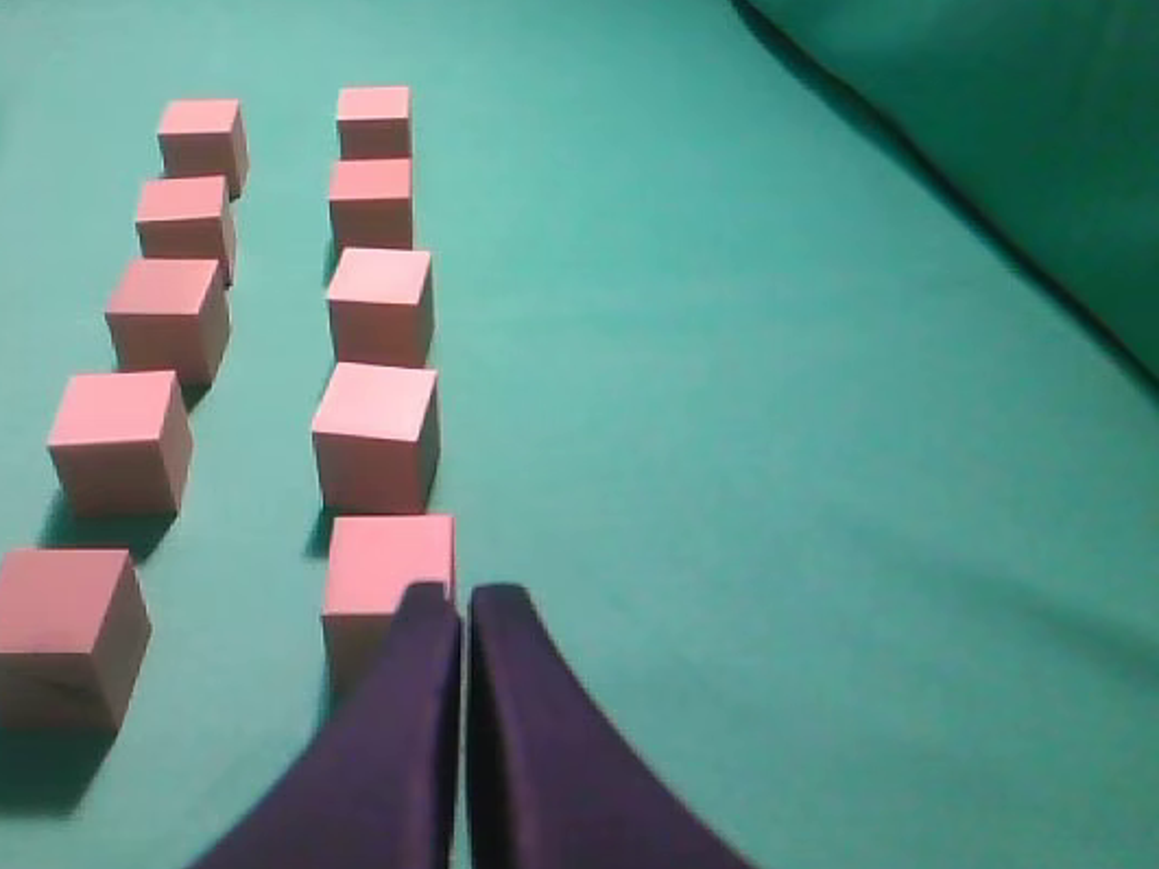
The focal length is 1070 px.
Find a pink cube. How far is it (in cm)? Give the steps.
Location: (60, 634)
Opposite edges: (53, 726), (57, 552)
Span in the image = √((57 - 53)² + (726 - 552)²) = 174 px
Physical span ≈ 3.9 cm
Distance from the camera = focal length × physical span / span in the image = 1070 × 3.9 / 174 = 24.0 cm
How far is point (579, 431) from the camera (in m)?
0.317
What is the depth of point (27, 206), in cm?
44.0
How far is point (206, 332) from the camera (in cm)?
34.0
